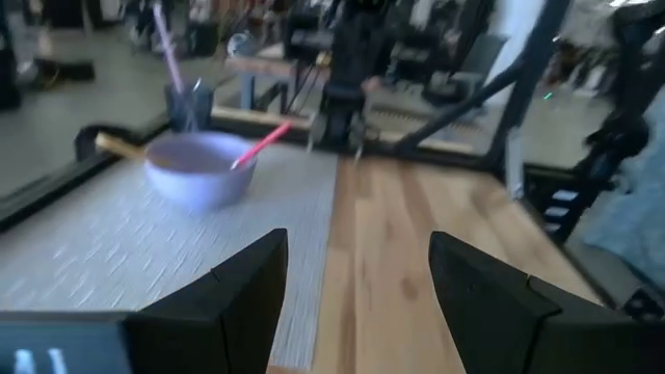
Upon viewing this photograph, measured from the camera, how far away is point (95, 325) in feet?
0.113

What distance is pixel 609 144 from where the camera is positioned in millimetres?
735

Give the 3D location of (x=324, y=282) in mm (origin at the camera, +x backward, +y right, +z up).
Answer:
(-388, -12, -106)

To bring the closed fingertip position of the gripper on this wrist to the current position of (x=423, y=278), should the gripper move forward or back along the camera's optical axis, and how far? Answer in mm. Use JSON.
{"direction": "forward", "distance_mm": 308}

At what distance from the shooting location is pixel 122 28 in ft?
15.732

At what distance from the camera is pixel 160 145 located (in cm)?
49.1

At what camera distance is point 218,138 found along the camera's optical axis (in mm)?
542

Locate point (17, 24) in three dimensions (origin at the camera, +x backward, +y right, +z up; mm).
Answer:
(-3721, -3532, 1844)

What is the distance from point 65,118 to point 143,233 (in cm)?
320.0

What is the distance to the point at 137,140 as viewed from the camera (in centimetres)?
62.5

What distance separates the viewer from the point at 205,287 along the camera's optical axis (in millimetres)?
67

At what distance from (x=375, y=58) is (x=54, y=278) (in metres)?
0.416

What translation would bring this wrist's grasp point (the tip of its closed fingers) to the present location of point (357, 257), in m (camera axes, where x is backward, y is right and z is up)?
(-0.328, 0.020, -0.068)

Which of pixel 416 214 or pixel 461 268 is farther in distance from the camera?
pixel 416 214

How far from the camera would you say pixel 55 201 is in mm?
450

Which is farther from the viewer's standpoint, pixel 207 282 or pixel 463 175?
pixel 463 175

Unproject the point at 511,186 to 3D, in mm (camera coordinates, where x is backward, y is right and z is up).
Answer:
(-684, 361, 8)

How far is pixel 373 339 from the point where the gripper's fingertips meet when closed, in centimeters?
25.5

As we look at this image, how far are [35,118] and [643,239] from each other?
14.586 feet

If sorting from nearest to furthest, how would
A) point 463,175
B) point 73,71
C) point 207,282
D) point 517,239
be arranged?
point 207,282 < point 517,239 < point 463,175 < point 73,71

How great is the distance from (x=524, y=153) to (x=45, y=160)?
2.728 m

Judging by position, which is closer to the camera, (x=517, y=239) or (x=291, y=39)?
(x=291, y=39)

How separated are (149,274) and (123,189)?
0.662ft

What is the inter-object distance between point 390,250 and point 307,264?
11.9 cm

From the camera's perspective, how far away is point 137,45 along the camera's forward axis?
4.944 m

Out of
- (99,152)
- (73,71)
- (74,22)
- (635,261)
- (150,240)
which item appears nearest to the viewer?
(150,240)

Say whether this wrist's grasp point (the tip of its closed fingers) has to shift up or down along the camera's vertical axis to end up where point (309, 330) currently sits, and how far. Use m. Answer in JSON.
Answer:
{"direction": "down", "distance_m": 0.118}
